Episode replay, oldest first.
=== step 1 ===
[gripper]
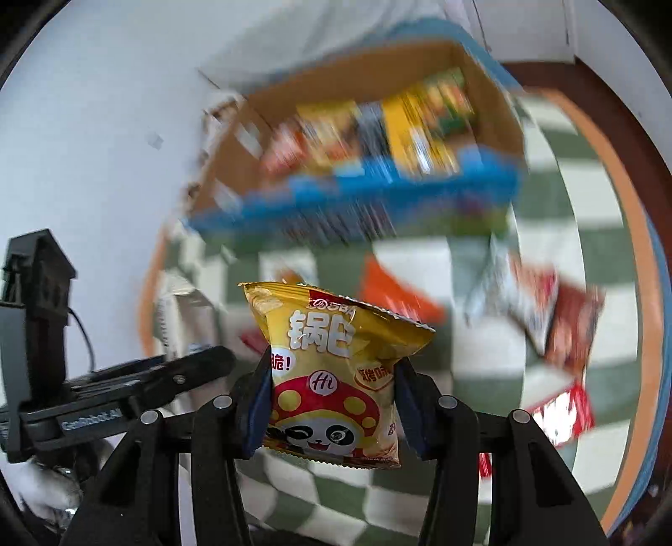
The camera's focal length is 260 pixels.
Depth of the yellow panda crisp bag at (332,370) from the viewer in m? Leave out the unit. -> 0.093
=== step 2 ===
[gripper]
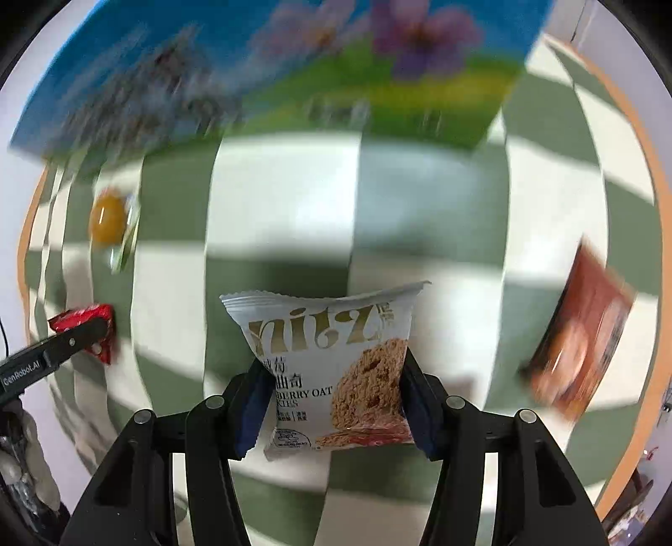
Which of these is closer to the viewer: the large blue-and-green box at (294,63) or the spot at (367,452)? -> large blue-and-green box at (294,63)
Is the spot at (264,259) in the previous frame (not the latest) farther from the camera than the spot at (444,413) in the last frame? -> Yes
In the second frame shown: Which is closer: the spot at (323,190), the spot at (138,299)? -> spot at (323,190)
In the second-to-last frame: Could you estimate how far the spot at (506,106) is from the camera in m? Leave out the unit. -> 0.157
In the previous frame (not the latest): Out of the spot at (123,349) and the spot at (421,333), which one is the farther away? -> spot at (123,349)
